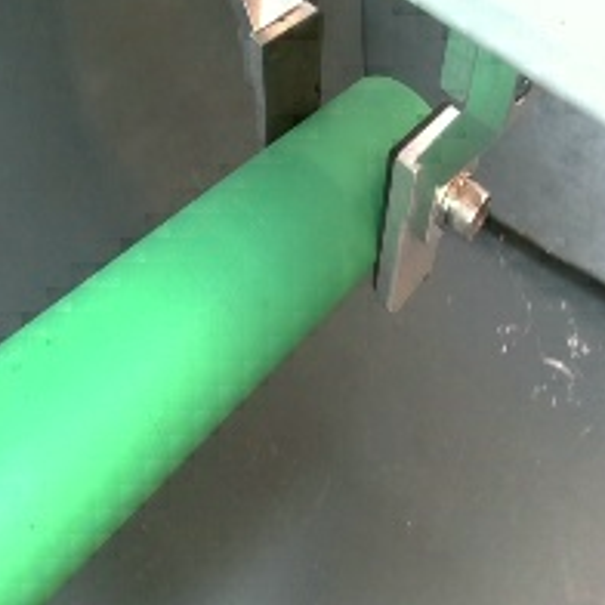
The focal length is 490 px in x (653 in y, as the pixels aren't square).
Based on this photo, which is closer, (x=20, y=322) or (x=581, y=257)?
(x=20, y=322)

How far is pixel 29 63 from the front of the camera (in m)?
0.179

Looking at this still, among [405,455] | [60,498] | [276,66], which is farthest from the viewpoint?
[405,455]

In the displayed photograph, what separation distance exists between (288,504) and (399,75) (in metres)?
0.190

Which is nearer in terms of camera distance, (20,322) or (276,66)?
(276,66)

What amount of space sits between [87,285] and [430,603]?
0.144 metres

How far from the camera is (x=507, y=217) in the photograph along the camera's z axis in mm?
252

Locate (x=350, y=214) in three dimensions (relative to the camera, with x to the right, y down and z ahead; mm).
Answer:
(14, -19, 138)

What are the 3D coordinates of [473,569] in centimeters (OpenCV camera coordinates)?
(6.5, 7.6, 18.1)

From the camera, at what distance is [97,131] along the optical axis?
19.3 centimetres

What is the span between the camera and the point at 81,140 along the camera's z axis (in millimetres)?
189

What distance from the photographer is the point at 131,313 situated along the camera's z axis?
112 mm

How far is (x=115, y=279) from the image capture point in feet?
0.385

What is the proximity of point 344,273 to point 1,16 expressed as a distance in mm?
143

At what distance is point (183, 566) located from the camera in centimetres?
18.1

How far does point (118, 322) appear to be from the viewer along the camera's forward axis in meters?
0.111

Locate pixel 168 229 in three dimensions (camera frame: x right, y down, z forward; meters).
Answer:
(-0.035, -0.014, 0.128)

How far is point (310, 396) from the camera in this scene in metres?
0.216

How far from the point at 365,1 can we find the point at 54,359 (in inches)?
9.78

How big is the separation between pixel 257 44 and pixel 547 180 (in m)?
0.172

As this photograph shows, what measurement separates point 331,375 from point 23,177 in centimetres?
13.7

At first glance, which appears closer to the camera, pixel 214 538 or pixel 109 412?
pixel 109 412

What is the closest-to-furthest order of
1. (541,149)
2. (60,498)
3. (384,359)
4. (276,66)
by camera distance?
1. (60,498)
2. (276,66)
3. (384,359)
4. (541,149)
